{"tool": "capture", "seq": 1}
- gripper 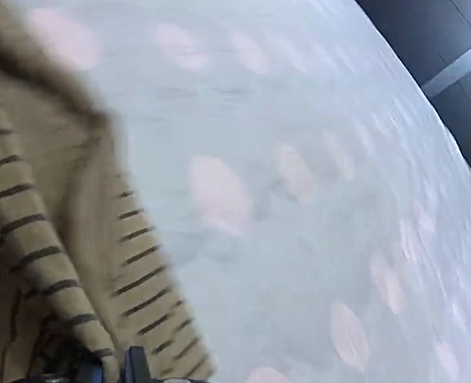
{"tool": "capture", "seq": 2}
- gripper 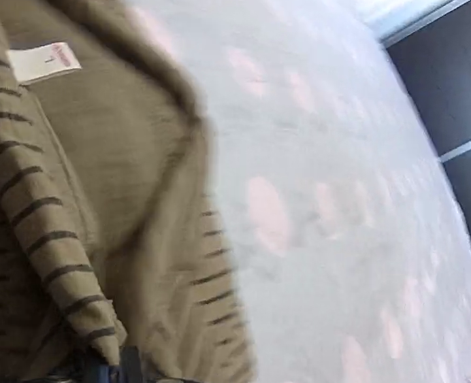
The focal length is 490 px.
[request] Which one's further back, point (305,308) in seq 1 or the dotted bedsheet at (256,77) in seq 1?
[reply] the dotted bedsheet at (256,77) in seq 1
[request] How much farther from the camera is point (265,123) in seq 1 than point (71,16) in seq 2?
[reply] 0.305 m
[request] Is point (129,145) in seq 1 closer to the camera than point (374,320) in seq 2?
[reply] yes
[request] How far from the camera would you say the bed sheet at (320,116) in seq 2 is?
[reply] about 0.670 m
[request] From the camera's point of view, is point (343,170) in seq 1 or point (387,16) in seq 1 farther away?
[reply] point (387,16) in seq 1
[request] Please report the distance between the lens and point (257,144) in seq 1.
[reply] about 0.513 m
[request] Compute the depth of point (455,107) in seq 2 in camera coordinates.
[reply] about 2.373 m
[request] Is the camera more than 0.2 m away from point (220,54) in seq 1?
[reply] yes
